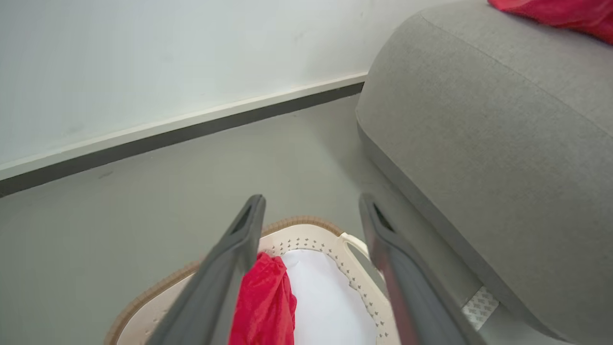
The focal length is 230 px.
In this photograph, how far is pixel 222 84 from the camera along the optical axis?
0.529 metres

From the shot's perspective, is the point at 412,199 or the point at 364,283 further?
the point at 412,199

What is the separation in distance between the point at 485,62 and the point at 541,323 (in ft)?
1.304

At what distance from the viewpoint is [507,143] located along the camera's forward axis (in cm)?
29.1

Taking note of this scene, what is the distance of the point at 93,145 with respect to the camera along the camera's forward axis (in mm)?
466

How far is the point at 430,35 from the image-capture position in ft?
1.142

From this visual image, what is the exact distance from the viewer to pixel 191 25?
41.4 cm

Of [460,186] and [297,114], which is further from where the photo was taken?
[297,114]

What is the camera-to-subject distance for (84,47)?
0.355 m

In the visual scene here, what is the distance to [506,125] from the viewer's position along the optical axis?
0.942ft

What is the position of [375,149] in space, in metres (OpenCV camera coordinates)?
(0.151, -0.075, 0.512)

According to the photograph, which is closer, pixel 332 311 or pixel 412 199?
pixel 332 311

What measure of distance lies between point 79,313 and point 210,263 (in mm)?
474

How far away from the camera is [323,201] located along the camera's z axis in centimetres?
53.0

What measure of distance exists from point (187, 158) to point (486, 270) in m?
0.649

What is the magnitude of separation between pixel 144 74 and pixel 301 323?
20.42 inches

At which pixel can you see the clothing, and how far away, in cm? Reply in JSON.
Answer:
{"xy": [264, 297], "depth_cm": 29.8}

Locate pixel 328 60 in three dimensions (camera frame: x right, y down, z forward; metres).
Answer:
(0.060, -0.337, 0.630)
